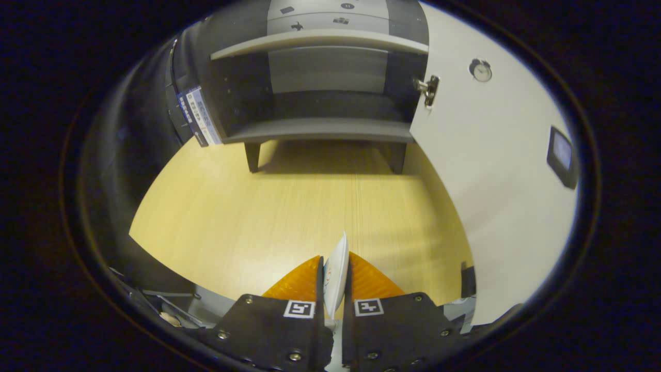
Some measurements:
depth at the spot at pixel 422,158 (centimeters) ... 40.4
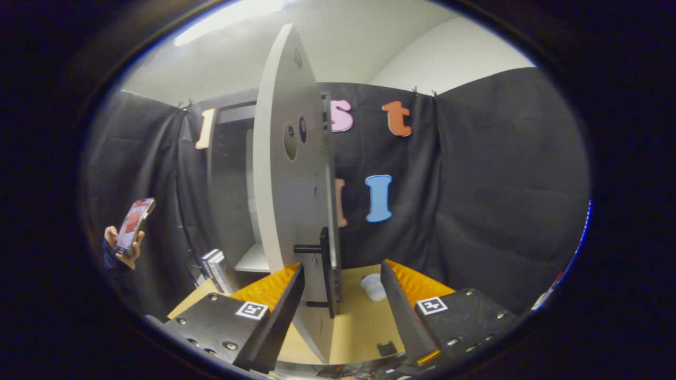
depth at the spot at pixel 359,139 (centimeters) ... 93.7
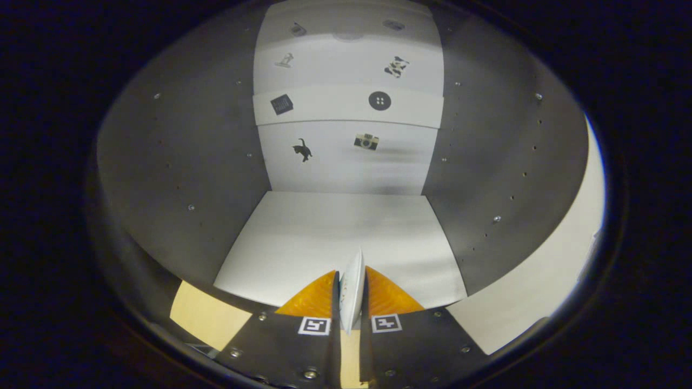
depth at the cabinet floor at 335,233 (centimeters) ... 26.4
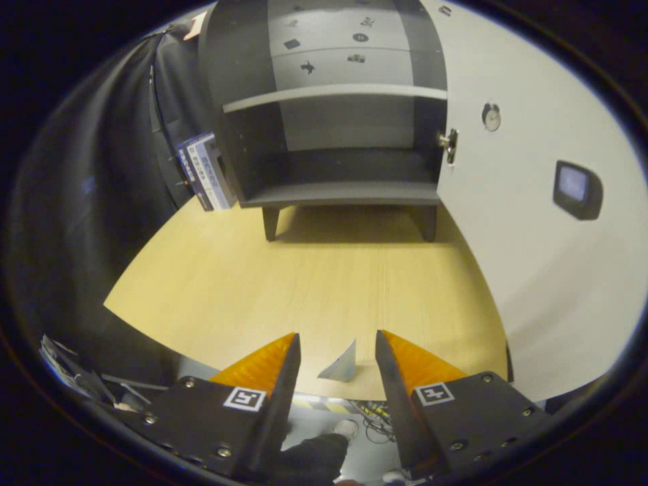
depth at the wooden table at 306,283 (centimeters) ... 38.5
